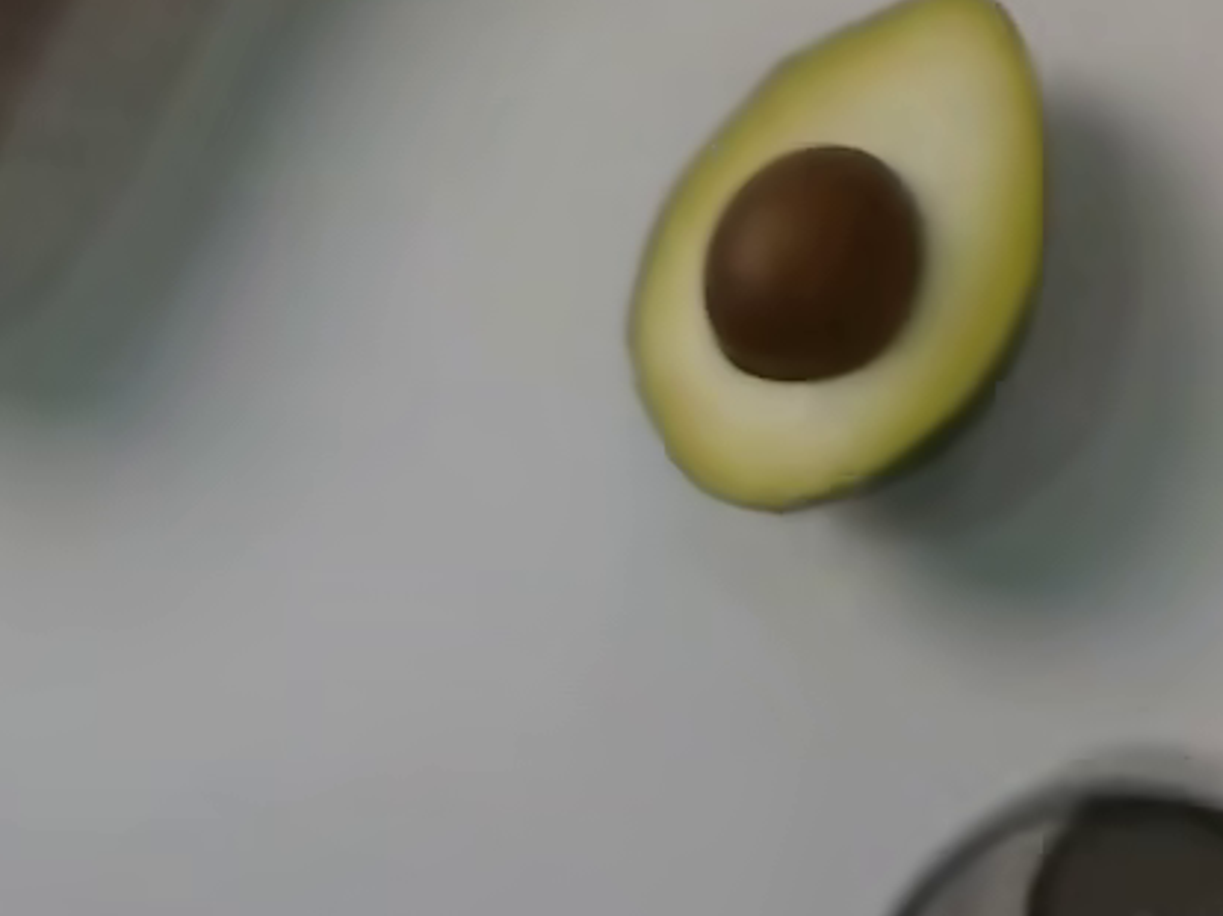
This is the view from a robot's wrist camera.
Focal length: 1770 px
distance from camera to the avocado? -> 270 mm
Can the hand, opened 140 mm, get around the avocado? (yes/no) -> yes
